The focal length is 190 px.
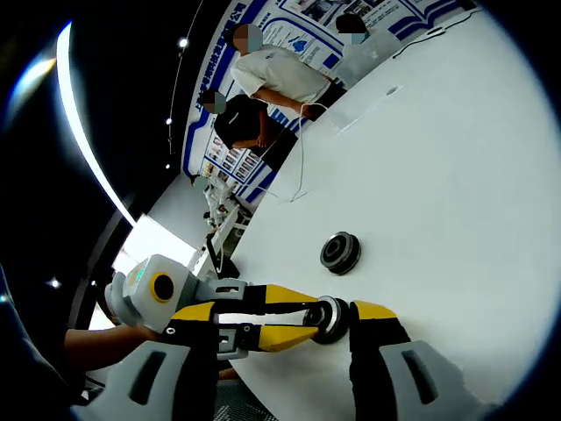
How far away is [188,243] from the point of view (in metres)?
3.58

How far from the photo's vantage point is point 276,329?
125 mm

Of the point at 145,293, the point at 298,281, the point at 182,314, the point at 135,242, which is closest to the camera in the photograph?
the point at 182,314

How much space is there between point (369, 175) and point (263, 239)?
32.0 centimetres

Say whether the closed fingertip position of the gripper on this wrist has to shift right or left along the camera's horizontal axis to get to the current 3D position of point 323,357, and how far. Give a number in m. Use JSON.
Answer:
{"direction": "right", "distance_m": 0.030}

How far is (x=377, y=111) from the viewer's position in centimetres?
33.3

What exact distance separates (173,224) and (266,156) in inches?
127.37

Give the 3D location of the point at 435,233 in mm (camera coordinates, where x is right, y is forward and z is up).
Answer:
(115, 107, -12)

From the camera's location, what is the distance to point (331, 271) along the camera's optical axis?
0.589 feet

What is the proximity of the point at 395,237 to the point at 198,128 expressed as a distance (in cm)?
346.8

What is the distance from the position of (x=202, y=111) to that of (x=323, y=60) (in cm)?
203.0

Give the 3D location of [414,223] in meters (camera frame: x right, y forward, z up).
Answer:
(0.112, 0.132, -0.005)

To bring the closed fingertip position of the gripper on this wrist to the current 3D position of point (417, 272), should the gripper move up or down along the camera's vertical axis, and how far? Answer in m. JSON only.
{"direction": "up", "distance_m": 0.022}

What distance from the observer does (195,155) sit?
3369mm

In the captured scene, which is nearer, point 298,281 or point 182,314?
point 182,314

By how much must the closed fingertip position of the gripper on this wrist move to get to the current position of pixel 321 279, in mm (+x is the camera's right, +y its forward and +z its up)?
(38, 72, -8)

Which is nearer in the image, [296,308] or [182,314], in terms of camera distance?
[182,314]

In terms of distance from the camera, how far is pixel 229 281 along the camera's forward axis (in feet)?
0.58

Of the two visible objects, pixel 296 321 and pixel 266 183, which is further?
pixel 266 183

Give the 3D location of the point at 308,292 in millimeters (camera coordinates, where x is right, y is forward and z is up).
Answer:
(28, 200, -86)

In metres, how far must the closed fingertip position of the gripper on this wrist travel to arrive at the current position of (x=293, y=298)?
0.02

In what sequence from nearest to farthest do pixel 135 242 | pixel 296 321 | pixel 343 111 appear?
1. pixel 296 321
2. pixel 343 111
3. pixel 135 242

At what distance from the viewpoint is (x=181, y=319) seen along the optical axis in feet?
0.24

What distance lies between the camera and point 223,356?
4.62 inches

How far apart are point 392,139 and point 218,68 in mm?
2649

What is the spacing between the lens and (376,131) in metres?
0.29

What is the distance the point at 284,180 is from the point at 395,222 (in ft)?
1.92
